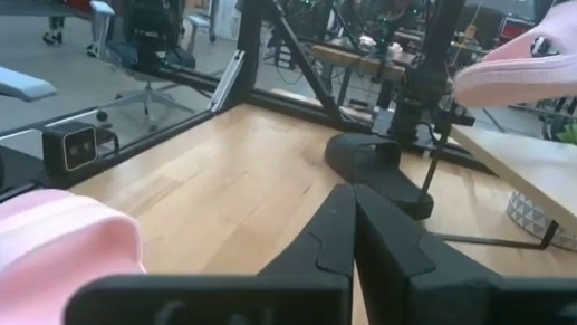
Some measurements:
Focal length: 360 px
Question: The point at <314, 124> — depth? No need to be exact.
Answer: Approx. 738 mm.

Question: For this photo, is the point at <247, 94> or the point at <425, 248> closer to the camera?
Answer: The point at <425, 248>.

Question: How much extra distance from the camera does the point at <305, 57> have compared with the point at <12, 240>? No need to be exact.
Answer: Approx. 507 mm.

